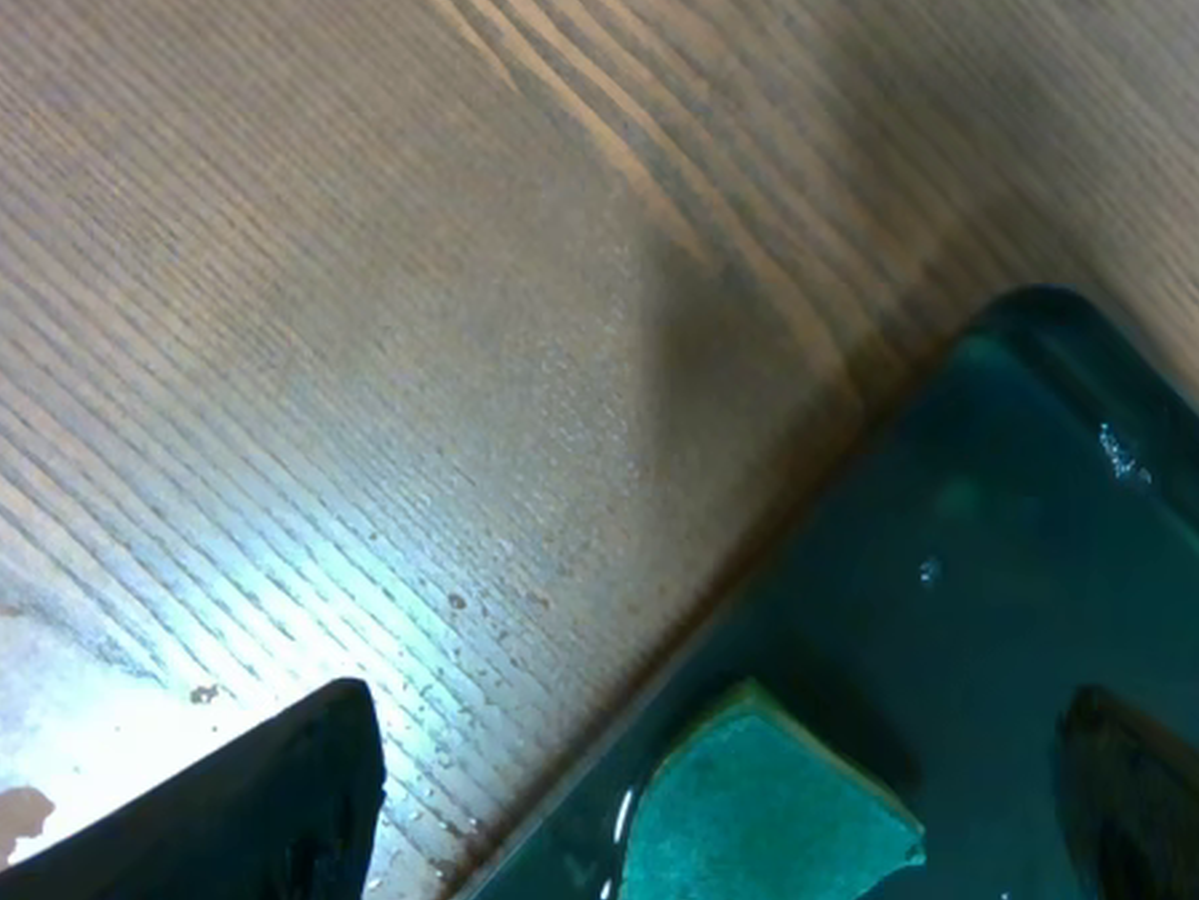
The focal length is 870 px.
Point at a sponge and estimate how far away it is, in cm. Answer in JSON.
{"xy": [770, 823], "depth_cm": 22.6}
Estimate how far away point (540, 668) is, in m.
0.245
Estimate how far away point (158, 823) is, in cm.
6.2
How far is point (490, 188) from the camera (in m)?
0.246
